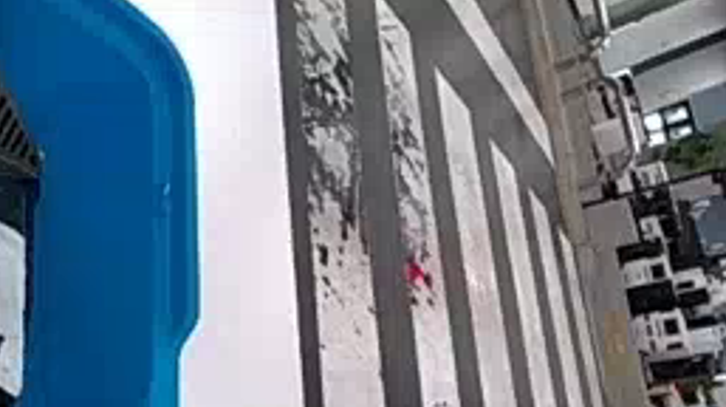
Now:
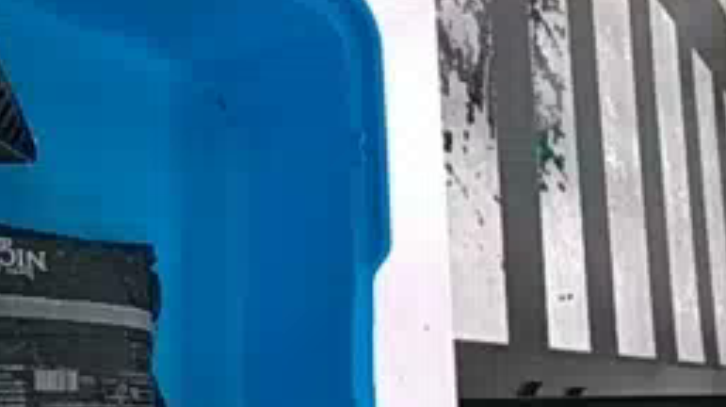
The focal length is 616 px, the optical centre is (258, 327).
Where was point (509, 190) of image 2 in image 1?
[383, 303]
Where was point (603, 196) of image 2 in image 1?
[467, 312]
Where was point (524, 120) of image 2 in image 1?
[393, 240]
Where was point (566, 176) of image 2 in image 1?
[434, 293]
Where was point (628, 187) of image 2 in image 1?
[489, 306]
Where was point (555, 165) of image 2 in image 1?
[423, 282]
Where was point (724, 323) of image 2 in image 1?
out of view
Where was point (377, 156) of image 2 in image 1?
[185, 211]
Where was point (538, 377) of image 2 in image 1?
out of view
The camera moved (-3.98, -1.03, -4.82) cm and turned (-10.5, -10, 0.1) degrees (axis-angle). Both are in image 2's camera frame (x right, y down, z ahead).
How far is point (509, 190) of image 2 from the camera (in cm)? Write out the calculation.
Match in image 1: (383, 303)
Lens distortion: small
With the camera's turn undone = (383, 303) rotated by (10.5, 10, -0.1) degrees = (505, 183)
Parallax in y = 183 - 190 = -7 px, too small to triangulate
Depth by eye ≈ 215.4 cm
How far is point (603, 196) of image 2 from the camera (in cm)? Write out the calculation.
Match in image 1: (467, 312)
Lens distortion: small
With the camera's turn undone = (467, 312) rotated by (10.5, 10, -0.1) degrees = (603, 190)
Parallax in y = 190 - 196 = -6 px, too small to triangulate
Depth by eye ≈ 277.0 cm
